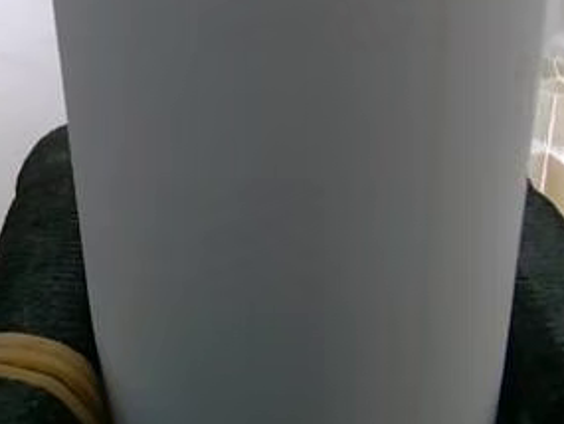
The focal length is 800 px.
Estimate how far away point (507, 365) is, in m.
0.063
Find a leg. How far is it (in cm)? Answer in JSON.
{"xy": [299, 106], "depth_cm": 5.5}
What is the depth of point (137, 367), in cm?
5.9
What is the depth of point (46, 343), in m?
0.061
